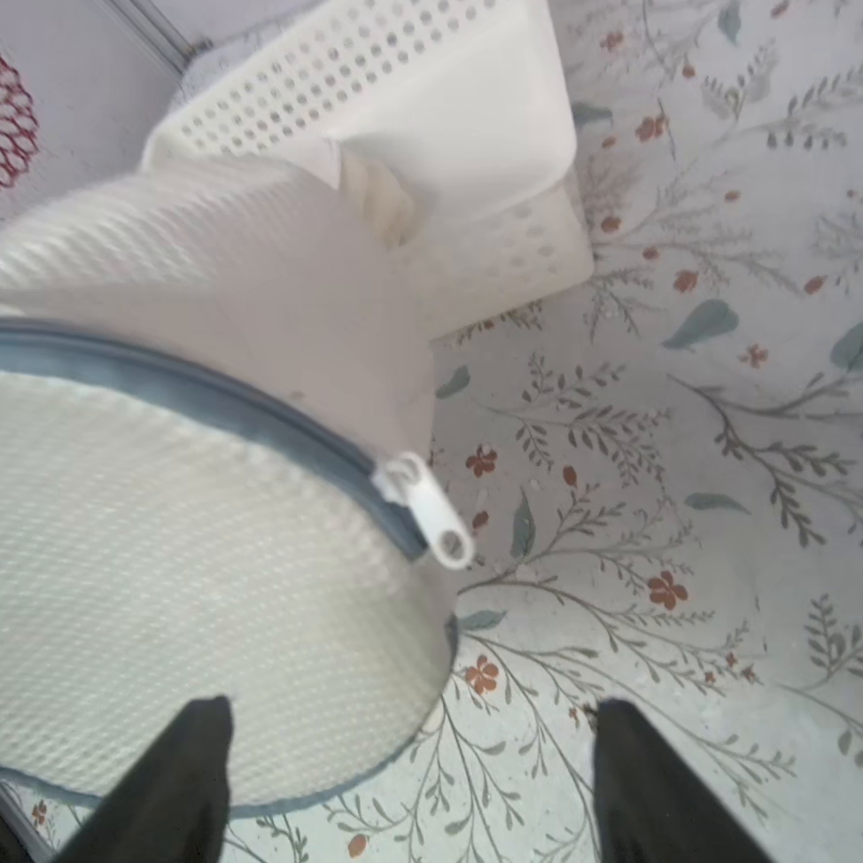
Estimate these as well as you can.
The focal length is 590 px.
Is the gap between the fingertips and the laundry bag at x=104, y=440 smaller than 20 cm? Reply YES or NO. YES.
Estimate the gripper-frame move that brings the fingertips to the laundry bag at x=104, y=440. 5.9 cm left; 3.0 cm up; 3.6 cm forward.
